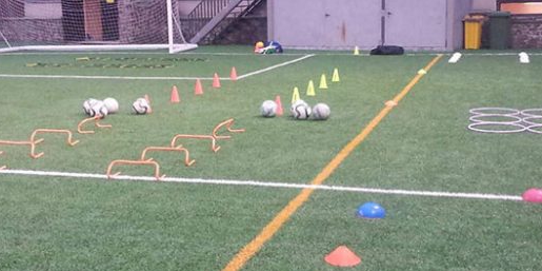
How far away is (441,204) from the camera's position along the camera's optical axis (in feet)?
18.7

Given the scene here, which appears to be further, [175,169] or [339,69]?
[339,69]

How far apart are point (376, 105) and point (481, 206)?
548cm

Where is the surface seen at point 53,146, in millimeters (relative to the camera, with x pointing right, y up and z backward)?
(-2595, -125, -8334)

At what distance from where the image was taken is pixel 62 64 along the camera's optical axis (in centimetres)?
1984

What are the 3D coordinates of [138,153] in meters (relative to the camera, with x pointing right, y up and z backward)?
(-1.49, -0.20, -7.88)

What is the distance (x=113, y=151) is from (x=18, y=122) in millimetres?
2802

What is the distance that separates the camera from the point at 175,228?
5.19m

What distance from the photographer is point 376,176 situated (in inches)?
261

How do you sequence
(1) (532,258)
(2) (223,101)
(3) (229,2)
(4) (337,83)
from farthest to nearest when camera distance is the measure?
(3) (229,2) > (4) (337,83) > (2) (223,101) > (1) (532,258)

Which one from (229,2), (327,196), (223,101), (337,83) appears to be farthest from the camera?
(229,2)

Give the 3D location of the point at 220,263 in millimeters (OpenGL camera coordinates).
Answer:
(-322, -812, -4493)

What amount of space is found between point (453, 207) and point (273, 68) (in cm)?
1236

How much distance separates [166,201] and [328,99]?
6.30m

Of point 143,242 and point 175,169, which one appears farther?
point 175,169

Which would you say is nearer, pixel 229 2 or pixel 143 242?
pixel 143 242

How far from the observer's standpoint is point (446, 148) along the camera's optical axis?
7.83m

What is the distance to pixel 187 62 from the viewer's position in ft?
64.0

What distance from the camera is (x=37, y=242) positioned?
4.96 m

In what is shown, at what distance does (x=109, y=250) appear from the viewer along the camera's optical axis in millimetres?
4760

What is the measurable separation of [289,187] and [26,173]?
8.86 ft

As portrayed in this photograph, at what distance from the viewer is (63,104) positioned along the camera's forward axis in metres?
11.8

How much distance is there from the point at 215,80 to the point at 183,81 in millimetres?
1259
